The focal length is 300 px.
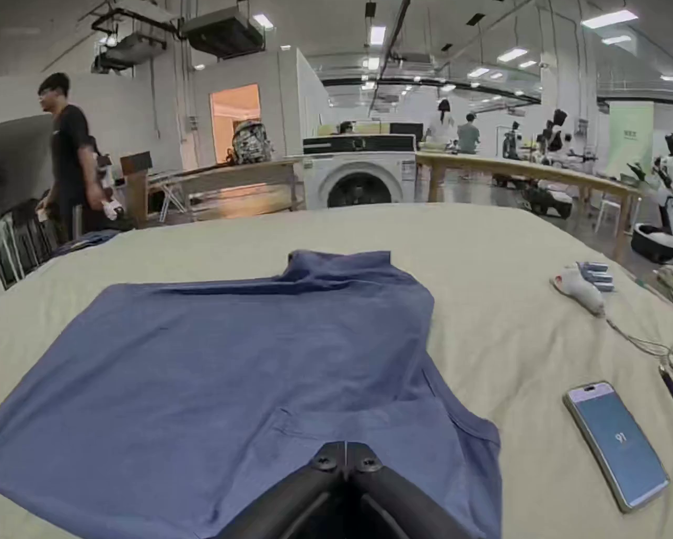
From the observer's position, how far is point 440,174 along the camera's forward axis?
155.5 cm

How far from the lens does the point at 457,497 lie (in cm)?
16.2

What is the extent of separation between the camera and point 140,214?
4.37 meters

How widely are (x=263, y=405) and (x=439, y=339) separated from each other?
0.743 ft

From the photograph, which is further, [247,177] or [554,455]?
[247,177]

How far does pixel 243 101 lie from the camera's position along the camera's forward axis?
579.9 cm

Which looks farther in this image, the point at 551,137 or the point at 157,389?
the point at 551,137

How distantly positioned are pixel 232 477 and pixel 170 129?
22.370 ft

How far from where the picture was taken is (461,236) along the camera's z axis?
73.6 cm

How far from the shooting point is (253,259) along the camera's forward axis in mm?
654

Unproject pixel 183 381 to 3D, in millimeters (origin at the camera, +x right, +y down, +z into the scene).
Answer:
(-185, 129, 308)

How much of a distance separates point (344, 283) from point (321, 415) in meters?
0.25

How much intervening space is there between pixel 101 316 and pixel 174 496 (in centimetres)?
43.9

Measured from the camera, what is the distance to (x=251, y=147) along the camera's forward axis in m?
1.69

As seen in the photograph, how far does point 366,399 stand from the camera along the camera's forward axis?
27.3 cm

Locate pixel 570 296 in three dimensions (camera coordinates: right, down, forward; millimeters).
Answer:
(418, 33, 422)

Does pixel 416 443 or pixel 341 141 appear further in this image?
pixel 341 141

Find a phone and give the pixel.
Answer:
(614,442)
